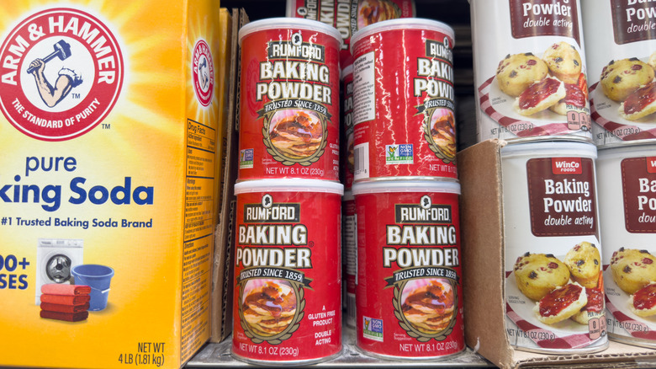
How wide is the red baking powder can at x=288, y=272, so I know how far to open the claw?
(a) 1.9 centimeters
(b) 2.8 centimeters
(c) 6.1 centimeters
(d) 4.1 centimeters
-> c
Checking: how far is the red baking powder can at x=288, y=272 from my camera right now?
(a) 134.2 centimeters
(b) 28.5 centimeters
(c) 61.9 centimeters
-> b
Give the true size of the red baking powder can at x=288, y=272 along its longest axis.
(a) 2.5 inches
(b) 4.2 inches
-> b
